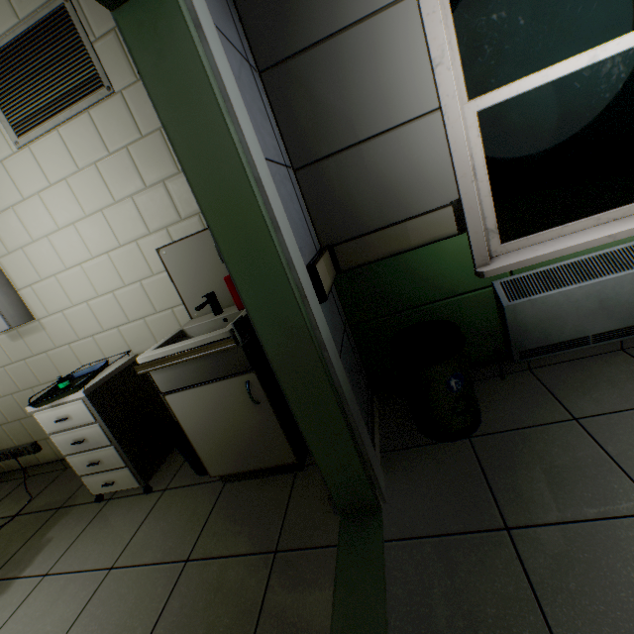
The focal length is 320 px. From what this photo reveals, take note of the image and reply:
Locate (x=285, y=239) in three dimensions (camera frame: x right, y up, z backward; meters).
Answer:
(-0.11, 0.28, -1.14)

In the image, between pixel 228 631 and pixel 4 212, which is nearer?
pixel 228 631

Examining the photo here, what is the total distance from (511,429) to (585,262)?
99 cm

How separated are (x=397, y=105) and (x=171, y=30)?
1131mm

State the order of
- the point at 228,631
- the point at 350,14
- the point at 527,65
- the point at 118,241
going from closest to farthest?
1. the point at 228,631
2. the point at 350,14
3. the point at 527,65
4. the point at 118,241

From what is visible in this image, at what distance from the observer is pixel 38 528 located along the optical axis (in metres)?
2.30

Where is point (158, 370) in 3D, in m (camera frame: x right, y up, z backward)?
(-0.86, -0.29, -1.73)

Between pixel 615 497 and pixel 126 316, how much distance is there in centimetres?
285

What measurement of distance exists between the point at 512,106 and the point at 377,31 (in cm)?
79

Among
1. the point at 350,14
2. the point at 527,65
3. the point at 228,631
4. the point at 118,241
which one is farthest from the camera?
the point at 118,241

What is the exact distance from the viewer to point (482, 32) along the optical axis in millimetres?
1615

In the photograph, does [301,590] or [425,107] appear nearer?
[301,590]

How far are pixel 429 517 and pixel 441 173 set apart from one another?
5.53ft

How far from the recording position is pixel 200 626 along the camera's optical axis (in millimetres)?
1293

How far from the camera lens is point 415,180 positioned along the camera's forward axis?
1.74 meters

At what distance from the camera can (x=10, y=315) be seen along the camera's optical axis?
2301 mm

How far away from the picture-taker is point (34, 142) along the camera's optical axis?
1.97 meters

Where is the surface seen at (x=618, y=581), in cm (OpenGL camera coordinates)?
(93, -82, -98)

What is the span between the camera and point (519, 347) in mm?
1848

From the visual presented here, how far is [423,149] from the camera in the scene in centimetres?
168

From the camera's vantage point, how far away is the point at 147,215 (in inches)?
80.0

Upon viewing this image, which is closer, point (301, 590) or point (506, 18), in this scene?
point (301, 590)

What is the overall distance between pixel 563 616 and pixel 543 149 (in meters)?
2.01
